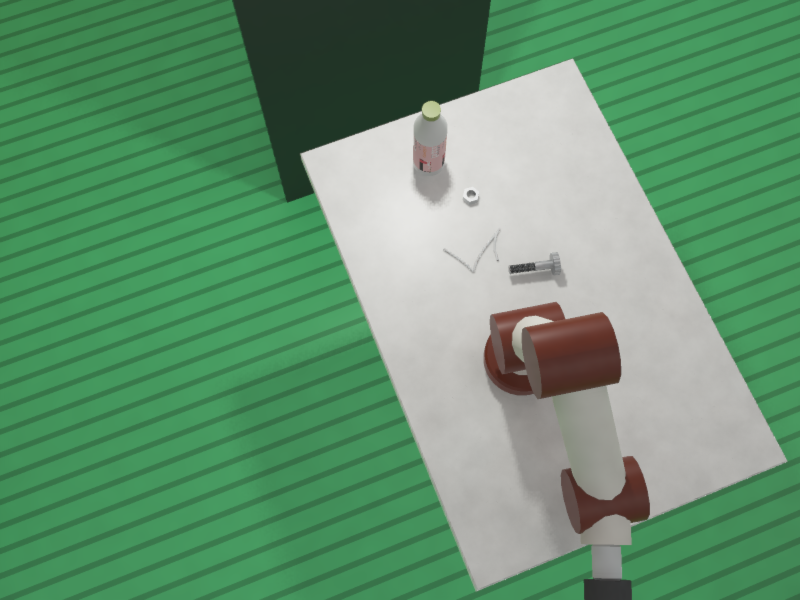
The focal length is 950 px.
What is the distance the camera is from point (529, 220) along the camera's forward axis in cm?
165.5

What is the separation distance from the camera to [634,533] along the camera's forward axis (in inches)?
91.87

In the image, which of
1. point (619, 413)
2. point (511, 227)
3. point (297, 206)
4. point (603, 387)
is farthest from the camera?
point (297, 206)

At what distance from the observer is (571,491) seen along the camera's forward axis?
1.36 metres

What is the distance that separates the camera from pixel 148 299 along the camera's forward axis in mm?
2544

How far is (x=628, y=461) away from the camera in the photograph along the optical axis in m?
1.37

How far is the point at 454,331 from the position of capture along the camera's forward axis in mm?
1588

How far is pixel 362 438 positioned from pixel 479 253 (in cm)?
92.3

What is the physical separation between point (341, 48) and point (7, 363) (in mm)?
1215

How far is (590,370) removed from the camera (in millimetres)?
1170

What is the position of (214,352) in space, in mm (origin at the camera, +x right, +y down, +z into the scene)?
(-484, 137, 2493)

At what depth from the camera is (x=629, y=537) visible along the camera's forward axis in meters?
1.35

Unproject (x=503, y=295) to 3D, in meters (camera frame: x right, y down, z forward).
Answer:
(0.174, -0.008, 1.609)

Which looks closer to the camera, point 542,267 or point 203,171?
point 542,267

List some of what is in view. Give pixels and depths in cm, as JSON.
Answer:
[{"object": "bottle", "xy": [429, 140], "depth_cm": 156.6}]

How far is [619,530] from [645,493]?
63mm

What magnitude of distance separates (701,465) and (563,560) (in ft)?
2.91
